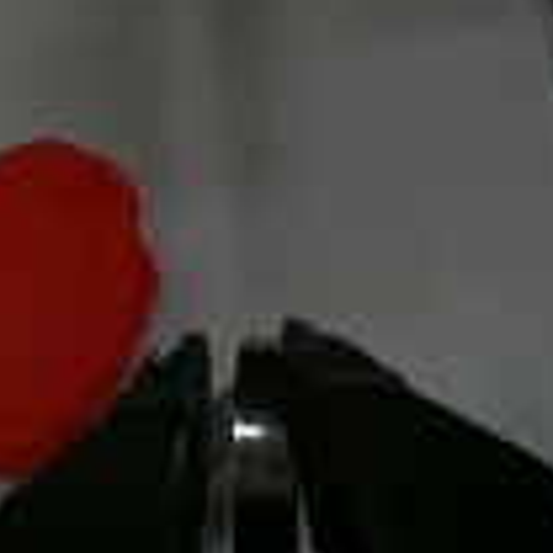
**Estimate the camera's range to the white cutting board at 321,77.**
264 millimeters

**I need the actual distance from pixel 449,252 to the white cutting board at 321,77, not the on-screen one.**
60 millimeters

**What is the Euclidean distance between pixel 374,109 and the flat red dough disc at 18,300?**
115 millimeters

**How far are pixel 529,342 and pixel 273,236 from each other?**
72 millimeters

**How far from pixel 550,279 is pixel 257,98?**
95 millimeters

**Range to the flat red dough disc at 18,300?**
232 millimeters

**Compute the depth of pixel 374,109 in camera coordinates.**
257 millimeters

